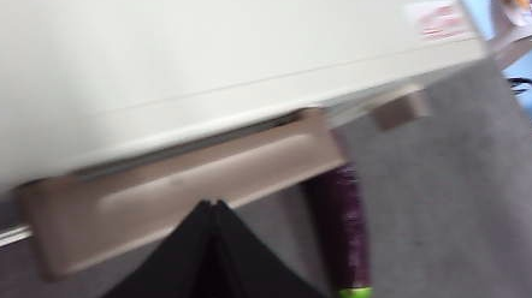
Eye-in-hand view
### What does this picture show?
A blurry close view of a large white piece with a long pinkish-tan part along its edge, a dark purple object with a bright green end, and a black gripper over a grey surface.

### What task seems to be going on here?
The gripper is near the purple object and the tan part, perhaps to move one of them, but the exact task isn't clear.

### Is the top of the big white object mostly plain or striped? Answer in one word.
Plain

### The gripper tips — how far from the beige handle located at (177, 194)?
5.6 centimeters

